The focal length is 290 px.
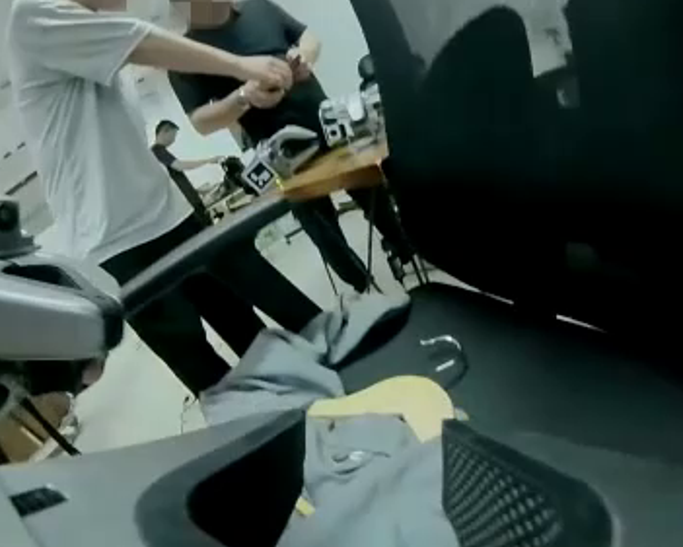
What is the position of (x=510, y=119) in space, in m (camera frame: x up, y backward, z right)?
(0.139, -0.217, 0.148)

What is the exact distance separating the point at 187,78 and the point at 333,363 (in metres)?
0.97

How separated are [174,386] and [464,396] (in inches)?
70.26

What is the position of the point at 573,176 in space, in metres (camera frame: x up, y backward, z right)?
(0.083, -0.192, 0.190)

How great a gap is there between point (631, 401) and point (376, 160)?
400mm

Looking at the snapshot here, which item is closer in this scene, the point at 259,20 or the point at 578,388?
the point at 578,388

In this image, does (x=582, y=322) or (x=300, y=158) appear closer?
(x=582, y=322)

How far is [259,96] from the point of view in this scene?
0.74 meters

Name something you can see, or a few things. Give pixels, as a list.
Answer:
- hanger (399,401)

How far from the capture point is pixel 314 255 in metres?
2.17

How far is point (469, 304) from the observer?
13.99 inches

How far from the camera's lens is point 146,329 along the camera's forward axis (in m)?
0.61

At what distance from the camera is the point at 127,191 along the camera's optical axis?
0.62m

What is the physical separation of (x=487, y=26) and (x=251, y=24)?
908 millimetres

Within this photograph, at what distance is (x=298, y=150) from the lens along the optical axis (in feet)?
2.22

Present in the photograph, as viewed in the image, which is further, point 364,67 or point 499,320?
point 364,67

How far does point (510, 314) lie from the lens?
311mm

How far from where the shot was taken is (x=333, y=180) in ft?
1.47
